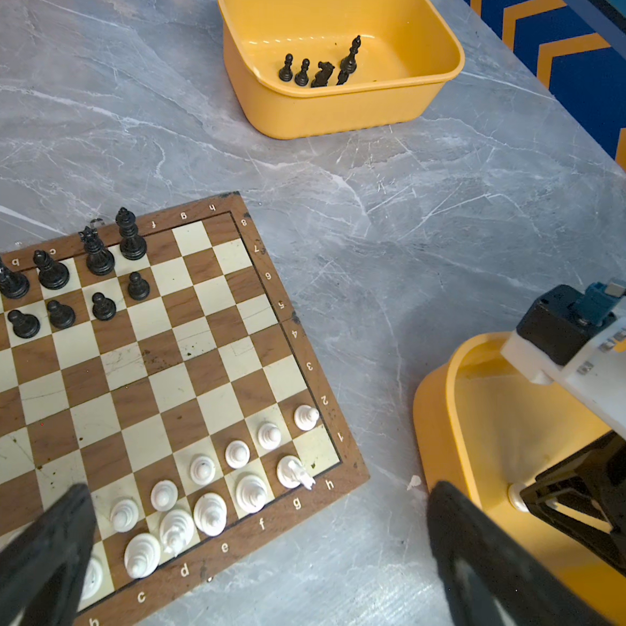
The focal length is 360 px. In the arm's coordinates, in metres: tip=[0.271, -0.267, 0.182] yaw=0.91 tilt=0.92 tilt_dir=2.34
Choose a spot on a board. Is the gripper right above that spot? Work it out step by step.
Board: at (151, 394)
Spot straight below the gripper: (216, 493)
Gap right in the image ≈ -0.046 m
Gap up in the image ≈ 0.056 m
Image right, in the arm's axes = (cos(yaw), sin(yaw)) = (cos(0.91), sin(0.91)) = (0.614, 0.790)
Image up, in the arm's axes = (-sin(yaw), cos(yaw)) = (-0.790, 0.614)
Move = gap right × image right + gap up × image up = -0.046 × (0.614, 0.790) + 0.056 × (-0.790, 0.614) = (-0.072, -0.002) m
Target = tip + move = (0.271, -0.267) + (-0.072, -0.002) = (0.199, -0.269) m
Distance to move = √((-0.072)² + (-0.002)²) = 0.072 m
Lined up (within 0.02 m)? 0.072 ≥ 0.02, so no
